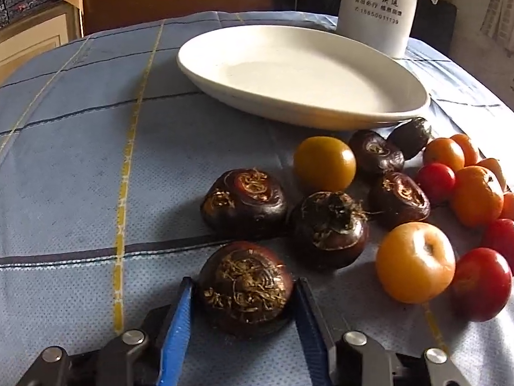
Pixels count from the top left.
What's the range from the camera to the white thermos jug at column 379, row 0?
Answer: Approx. 30.9 cm.
I need the width of the dark fruit at column 246, row 286.
Answer: Approx. 3.8 cm.
What's the z-distance of the white plate at column 283, row 73 from the camera?
Answer: Approx. 26.7 cm.
